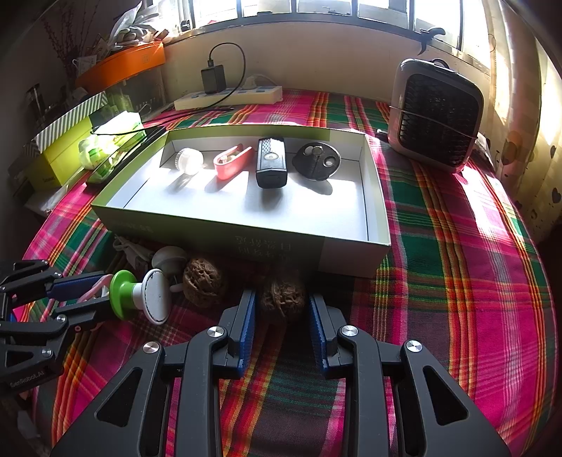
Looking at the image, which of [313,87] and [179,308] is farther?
[313,87]

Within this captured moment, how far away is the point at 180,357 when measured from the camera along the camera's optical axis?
0.219 feet

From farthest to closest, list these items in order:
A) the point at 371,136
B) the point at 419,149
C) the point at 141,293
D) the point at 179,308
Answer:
the point at 371,136 → the point at 419,149 → the point at 179,308 → the point at 141,293

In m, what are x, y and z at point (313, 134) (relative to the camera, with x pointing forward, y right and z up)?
(0.209, 0.036, 0.107)

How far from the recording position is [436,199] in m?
0.18

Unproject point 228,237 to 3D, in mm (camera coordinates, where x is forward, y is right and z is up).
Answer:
(128, -31, -1)

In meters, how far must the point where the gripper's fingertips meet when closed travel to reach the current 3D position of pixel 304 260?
0.03

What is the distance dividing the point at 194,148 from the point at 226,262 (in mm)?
181

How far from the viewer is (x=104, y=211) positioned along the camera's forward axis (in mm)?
142

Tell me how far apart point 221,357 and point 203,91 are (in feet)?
1.88

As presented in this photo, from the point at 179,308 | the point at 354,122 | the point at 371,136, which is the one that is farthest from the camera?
the point at 354,122

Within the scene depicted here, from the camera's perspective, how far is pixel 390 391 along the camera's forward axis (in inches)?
3.40

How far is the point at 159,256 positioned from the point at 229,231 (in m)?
0.05

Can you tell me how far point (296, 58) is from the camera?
0.39m

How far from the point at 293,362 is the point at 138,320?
10.7 cm

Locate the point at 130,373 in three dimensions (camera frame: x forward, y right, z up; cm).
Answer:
(5.0, -5.2, -4.8)

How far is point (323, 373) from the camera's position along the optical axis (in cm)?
6.8

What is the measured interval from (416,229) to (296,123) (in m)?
0.23

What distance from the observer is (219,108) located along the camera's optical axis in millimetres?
384

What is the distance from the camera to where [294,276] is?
11.9 centimetres

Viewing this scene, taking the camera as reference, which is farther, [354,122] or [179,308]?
[354,122]

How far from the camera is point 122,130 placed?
11.38 inches

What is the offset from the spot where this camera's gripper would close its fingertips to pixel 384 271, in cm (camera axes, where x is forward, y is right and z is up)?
(0.6, 7.2, 1.2)

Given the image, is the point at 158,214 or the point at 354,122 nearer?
the point at 158,214

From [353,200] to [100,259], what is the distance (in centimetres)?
24.1

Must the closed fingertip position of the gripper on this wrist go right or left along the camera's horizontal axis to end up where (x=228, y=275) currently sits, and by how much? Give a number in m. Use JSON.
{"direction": "left", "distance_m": 0.035}

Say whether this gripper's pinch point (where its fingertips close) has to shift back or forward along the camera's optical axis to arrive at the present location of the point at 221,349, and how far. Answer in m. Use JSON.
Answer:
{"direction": "back", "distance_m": 0.056}
